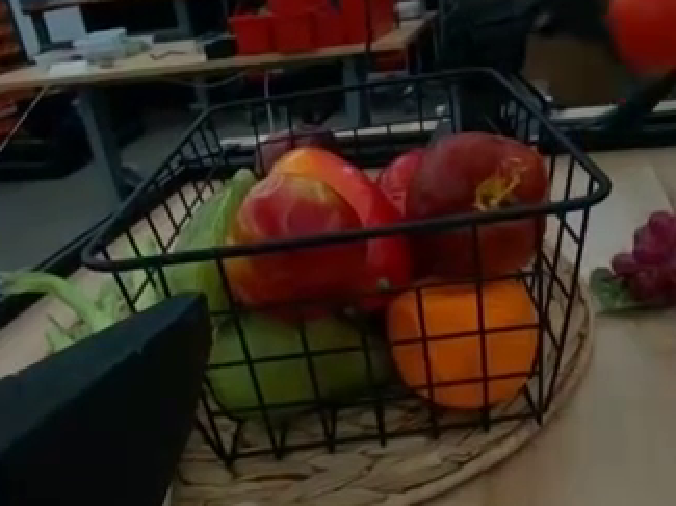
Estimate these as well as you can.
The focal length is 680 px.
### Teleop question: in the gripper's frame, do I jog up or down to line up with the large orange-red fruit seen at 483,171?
down

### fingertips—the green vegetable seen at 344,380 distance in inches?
9.3

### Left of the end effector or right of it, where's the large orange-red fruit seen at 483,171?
right

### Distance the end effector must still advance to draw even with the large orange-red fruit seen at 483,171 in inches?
8.7

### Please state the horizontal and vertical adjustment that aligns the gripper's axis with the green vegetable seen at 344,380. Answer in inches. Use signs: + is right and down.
(-1.5, 5.4)

